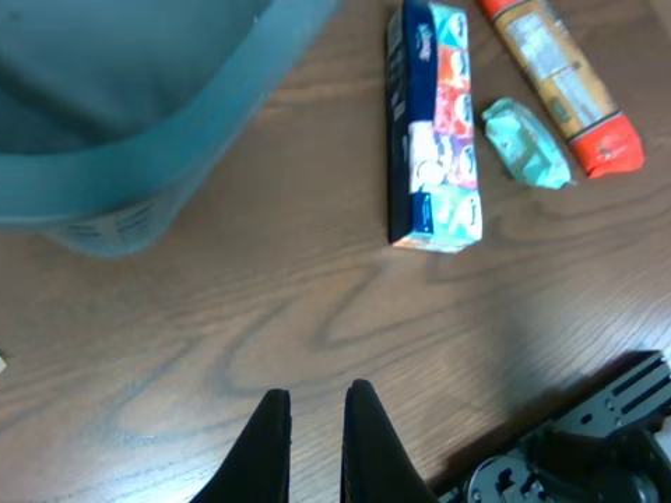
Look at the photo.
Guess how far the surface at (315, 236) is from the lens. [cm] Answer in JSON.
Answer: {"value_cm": 44.0}
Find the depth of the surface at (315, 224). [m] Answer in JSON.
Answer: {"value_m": 0.444}
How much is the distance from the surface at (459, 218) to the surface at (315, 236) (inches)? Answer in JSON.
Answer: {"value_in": 5.4}
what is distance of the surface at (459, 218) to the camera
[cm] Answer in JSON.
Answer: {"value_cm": 43.6}
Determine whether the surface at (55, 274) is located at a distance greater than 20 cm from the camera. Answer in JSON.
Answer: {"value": true}
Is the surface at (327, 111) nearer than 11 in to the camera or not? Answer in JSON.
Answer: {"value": false}
